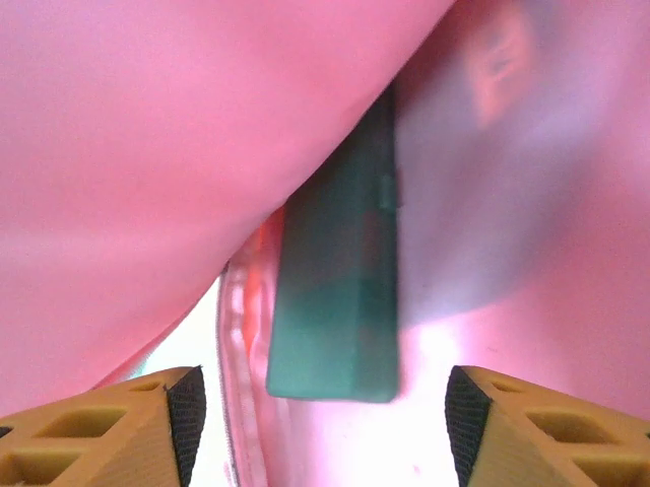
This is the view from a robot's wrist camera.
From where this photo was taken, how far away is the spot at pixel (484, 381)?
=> around 81mm
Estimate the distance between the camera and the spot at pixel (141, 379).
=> around 82mm
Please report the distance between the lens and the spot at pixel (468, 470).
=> around 82mm
